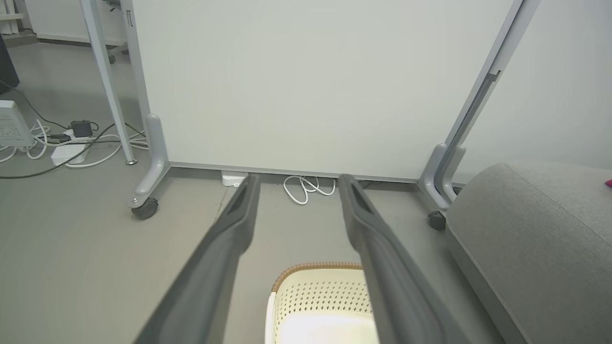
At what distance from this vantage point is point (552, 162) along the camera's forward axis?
1.808 ft

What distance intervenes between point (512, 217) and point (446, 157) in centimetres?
42.8

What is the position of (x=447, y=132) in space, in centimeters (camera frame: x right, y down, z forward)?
(48.3, -11.3, 79.2)

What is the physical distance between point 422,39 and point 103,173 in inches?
43.09

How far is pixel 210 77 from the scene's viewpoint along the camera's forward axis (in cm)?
63.4

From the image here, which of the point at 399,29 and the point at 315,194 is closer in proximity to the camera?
the point at 399,29

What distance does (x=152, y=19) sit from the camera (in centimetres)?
54.7

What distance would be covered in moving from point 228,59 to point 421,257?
0.780m

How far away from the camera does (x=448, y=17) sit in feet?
1.961

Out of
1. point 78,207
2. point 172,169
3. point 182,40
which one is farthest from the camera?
point 172,169

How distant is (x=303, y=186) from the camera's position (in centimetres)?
87.4

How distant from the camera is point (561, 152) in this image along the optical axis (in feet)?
2.845

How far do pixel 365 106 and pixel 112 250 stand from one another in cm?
78.7

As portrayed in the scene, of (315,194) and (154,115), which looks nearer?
(154,115)

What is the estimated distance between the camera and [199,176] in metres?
0.843

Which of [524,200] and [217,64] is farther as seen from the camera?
[217,64]

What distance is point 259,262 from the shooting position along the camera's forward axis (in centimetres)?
59.8

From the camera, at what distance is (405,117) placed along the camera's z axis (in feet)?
2.454

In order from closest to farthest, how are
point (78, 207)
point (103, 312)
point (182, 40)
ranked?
point (103, 312), point (182, 40), point (78, 207)

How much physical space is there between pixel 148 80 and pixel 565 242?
3.218ft

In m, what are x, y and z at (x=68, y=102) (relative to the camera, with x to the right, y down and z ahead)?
(-1.304, -0.344, 1.211)

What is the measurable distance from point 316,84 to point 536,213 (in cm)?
57.5

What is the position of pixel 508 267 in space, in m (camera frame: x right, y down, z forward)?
(0.410, 0.209, 0.458)
